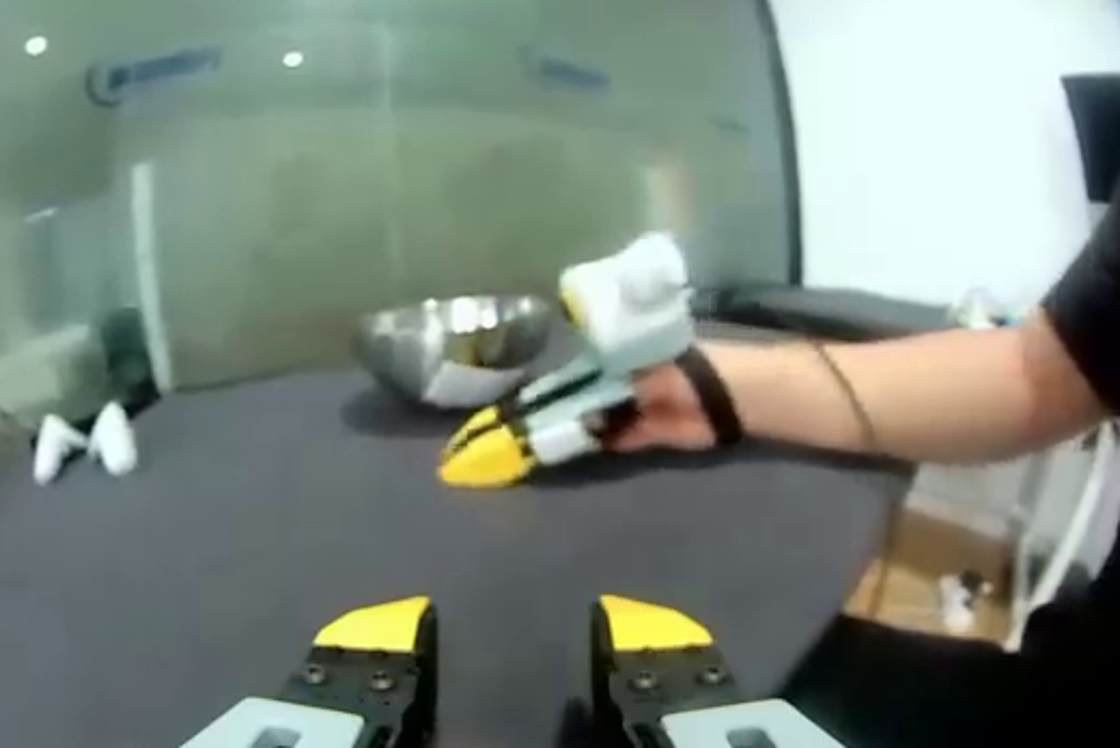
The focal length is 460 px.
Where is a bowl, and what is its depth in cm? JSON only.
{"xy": [453, 343], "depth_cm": 35.2}
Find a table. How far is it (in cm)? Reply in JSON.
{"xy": [177, 572], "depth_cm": 19.5}
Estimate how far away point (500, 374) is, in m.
0.385
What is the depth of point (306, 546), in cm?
23.1
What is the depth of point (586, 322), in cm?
27.7
